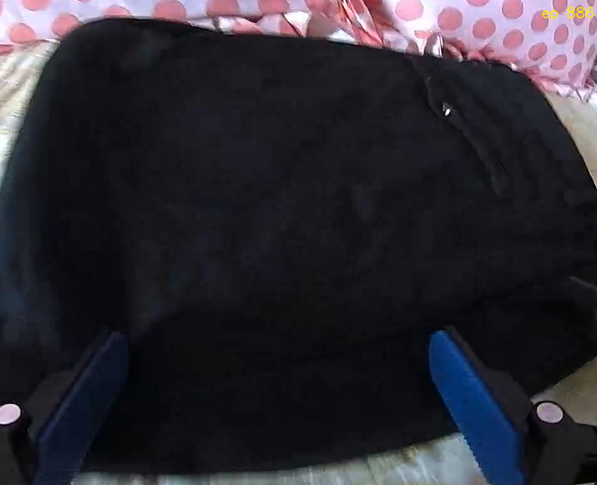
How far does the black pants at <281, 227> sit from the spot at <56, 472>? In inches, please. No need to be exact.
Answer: 4 in
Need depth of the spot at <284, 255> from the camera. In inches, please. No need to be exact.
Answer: 5 in
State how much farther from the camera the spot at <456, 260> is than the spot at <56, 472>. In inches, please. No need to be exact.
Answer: 3 in
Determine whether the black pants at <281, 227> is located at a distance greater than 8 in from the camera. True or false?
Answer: false
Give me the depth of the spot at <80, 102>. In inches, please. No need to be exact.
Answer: 5 in
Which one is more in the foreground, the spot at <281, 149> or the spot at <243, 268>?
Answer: the spot at <243, 268>
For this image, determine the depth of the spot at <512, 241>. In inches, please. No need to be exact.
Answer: 6 in
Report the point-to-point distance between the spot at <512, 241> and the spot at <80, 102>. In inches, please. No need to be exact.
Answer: 7 in
